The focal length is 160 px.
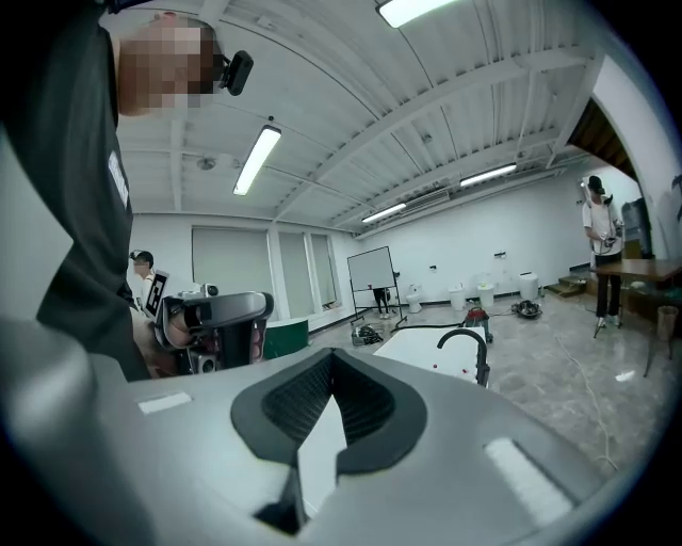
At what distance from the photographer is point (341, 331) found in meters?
3.819

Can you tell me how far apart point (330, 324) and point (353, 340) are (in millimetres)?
1694

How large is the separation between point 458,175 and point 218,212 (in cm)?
513.3

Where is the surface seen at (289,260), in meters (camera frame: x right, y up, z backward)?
(-1.179, 0.216, -3.942)

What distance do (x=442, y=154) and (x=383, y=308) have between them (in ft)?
13.217

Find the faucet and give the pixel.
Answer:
(482, 353)

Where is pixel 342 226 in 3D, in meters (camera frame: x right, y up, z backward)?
(0.195, 1.350, -4.983)

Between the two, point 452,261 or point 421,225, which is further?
point 421,225

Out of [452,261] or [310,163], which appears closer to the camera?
[310,163]

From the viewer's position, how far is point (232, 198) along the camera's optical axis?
8.524 ft

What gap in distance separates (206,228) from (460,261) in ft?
20.060

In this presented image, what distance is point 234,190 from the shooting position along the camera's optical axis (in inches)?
75.44

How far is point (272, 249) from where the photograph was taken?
3.579m

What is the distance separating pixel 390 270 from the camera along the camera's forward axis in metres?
3.561

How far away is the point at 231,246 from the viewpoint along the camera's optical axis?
9.942 feet

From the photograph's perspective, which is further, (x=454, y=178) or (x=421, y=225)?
(x=421, y=225)

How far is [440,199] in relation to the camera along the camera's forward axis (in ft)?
11.137

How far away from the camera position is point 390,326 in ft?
11.057
